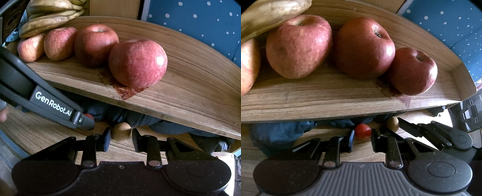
The depth of the wooden tabletop at (37, 132) is 0.147m.
The round brown fruit at (121, 131) appears at a camera distance of 0.150m.
The distance from the camera to the reddish stain at (126, 91) is 0.133m.
Along the camera's viewing axis, the wooden tray at (188, 72) is 0.168m out.
The scene depth at point (173, 133) is 0.163m.
